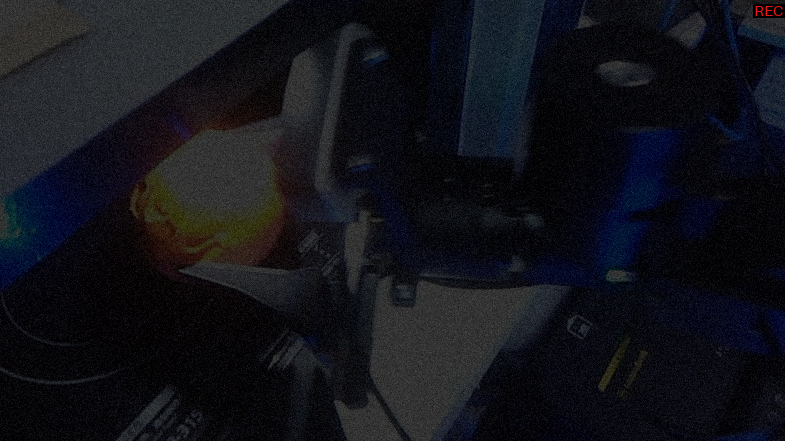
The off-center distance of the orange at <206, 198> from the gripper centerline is 6.7 cm to the left.
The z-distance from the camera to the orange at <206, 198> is 29.1 cm.
